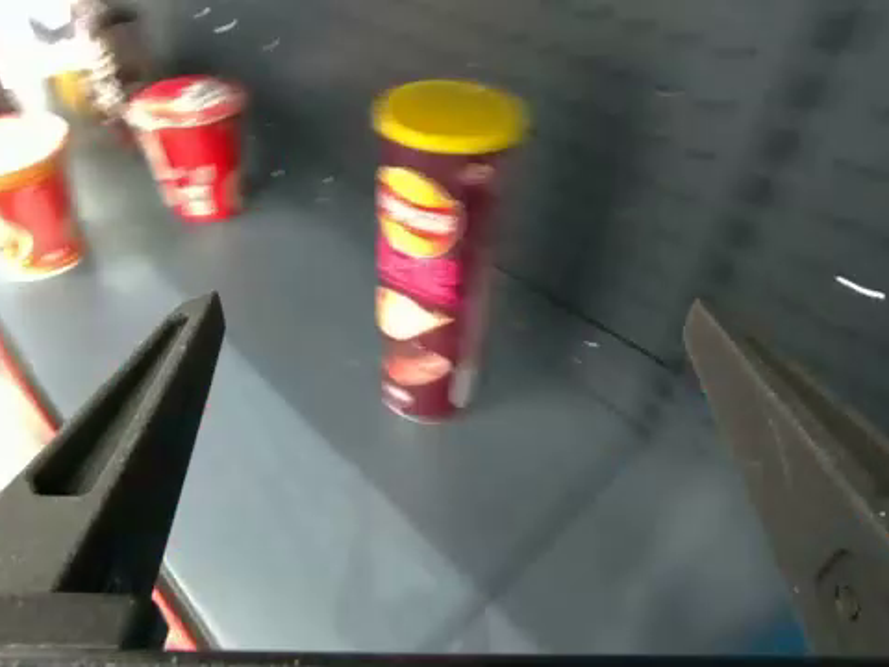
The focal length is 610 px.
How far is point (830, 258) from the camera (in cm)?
30.5
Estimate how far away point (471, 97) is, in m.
0.333
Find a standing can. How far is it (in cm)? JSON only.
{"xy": [438, 241], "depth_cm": 33.4}
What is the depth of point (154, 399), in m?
0.092
